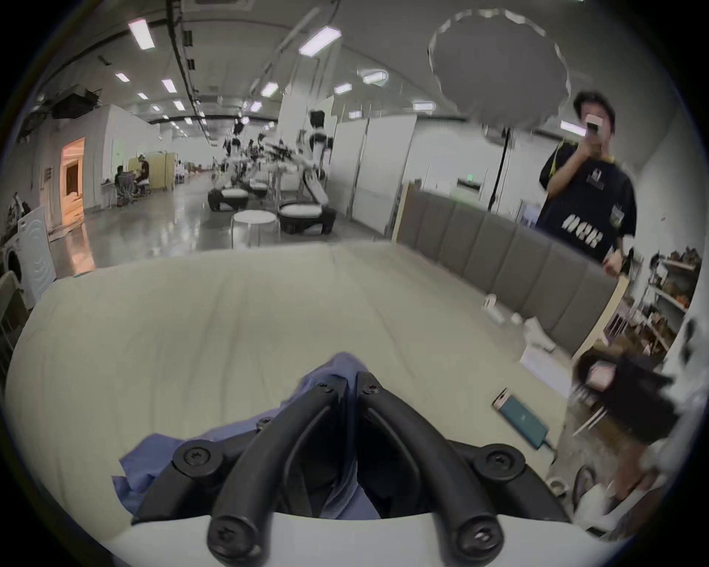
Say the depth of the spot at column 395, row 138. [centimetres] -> Along the camera's viewing axis, the spot at column 395, row 138 is 236.1 centimetres out.
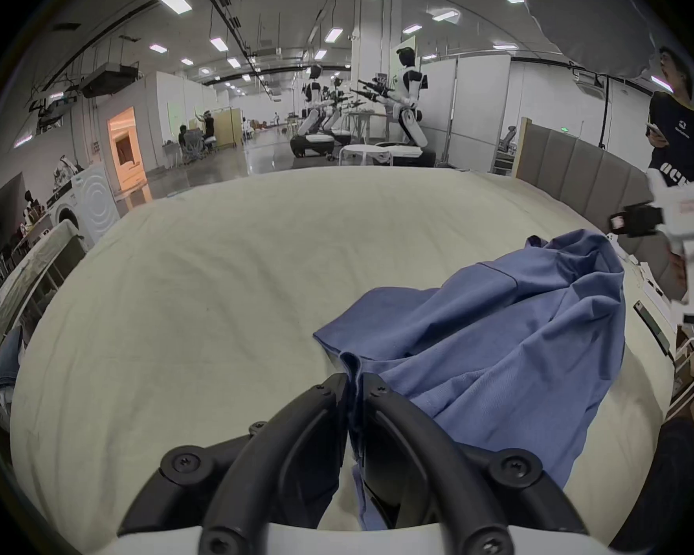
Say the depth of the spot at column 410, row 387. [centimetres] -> Along the camera's viewing axis, the spot at column 410, row 387 is 13.7 centimetres out.
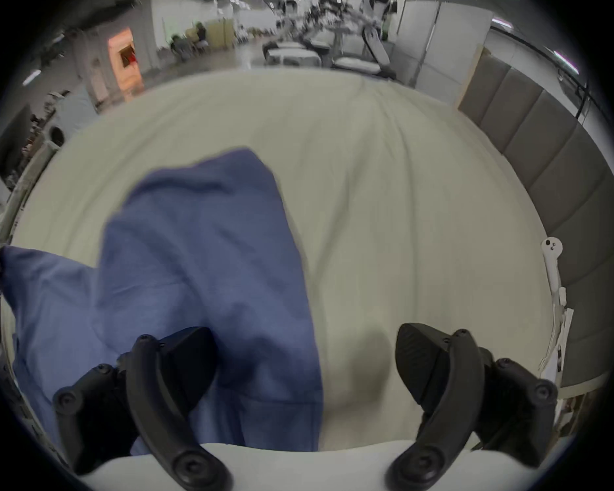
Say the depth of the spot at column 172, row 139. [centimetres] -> Along the camera's viewing axis, the spot at column 172, row 139 is 17.7 centimetres out.
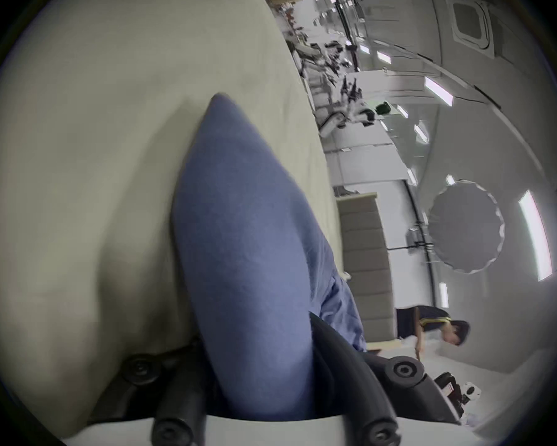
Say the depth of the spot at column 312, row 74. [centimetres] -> Along the camera's viewing axis, the spot at column 312, row 74 is 363.1 centimetres out.
